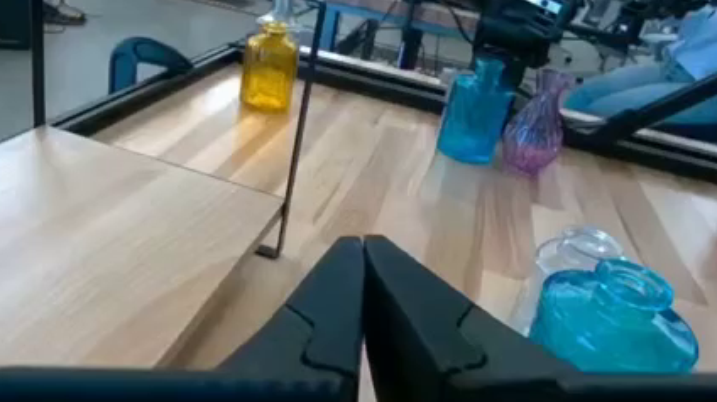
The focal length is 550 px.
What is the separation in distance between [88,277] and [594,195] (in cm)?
51.2

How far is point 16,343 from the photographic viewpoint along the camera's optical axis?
225mm

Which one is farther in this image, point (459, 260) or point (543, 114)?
point (543, 114)

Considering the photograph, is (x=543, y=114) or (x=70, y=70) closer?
(x=543, y=114)

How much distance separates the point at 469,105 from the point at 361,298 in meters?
0.545

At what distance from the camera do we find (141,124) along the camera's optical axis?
1.764ft

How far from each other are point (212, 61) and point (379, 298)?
681 mm

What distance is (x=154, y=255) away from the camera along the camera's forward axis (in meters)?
0.294

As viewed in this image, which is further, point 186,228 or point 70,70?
point 70,70

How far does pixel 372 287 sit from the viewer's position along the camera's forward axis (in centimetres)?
8.7

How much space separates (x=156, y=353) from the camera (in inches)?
9.40

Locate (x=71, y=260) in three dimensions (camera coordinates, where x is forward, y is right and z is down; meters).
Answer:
(0.276, -0.150, 0.031)

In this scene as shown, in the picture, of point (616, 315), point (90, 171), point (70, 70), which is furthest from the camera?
point (70, 70)

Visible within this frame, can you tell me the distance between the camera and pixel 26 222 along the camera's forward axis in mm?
293

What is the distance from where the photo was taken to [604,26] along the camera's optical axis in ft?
6.504

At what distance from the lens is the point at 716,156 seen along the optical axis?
0.740m

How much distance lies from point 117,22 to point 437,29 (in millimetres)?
2848

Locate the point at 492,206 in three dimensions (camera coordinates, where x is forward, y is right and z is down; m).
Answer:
(0.530, 0.126, 0.005)

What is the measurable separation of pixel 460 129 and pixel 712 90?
0.310 meters

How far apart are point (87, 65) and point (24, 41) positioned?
0.647 meters

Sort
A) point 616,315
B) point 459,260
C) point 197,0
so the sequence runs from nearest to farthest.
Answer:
point 616,315, point 459,260, point 197,0

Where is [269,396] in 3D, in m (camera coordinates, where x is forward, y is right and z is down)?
(0.035, -0.006, 0.012)

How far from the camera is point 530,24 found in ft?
1.731
